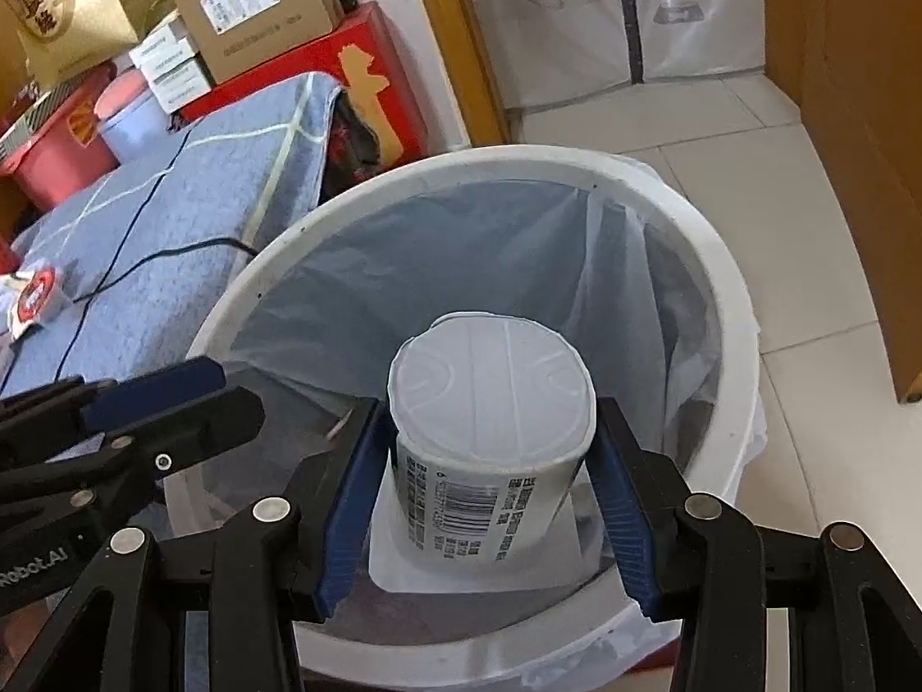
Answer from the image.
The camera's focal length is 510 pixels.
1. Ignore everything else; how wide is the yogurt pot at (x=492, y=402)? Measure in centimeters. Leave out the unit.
4.0
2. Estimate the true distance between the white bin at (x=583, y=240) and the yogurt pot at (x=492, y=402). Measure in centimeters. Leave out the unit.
15.4
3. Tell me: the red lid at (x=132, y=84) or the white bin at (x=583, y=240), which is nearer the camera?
white bin
